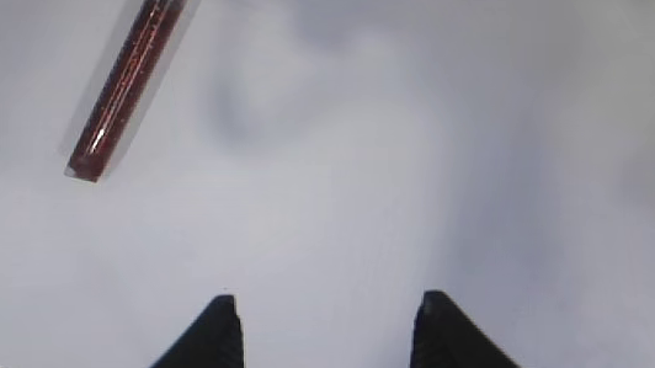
To be aimed dead at the red glue at x=140, y=59, I should move in my camera view up.
From the hand's current position, the red glue at x=140, y=59 is to the left.
